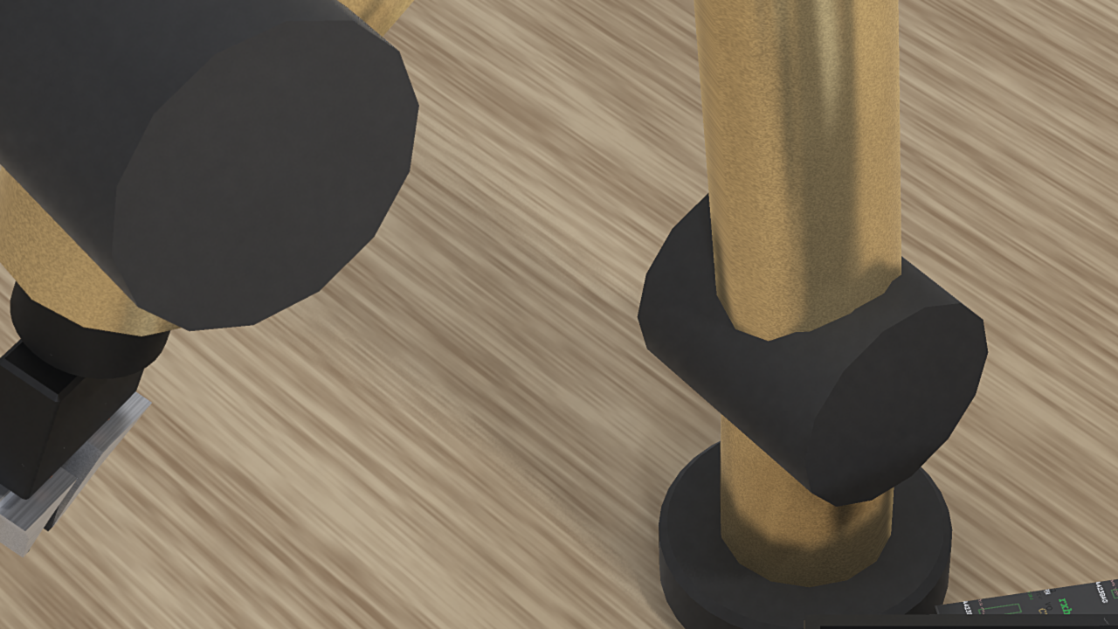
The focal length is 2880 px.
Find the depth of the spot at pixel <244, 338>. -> About 4.9 feet.
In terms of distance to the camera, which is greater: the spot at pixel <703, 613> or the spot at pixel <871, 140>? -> The spot at pixel <703, 613>.
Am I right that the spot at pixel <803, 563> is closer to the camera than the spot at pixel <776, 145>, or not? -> No.
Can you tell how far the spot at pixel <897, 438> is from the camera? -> About 4.1 feet.
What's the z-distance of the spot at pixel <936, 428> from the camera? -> About 4.1 feet.
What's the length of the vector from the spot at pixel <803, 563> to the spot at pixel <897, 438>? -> About 0.3 feet.
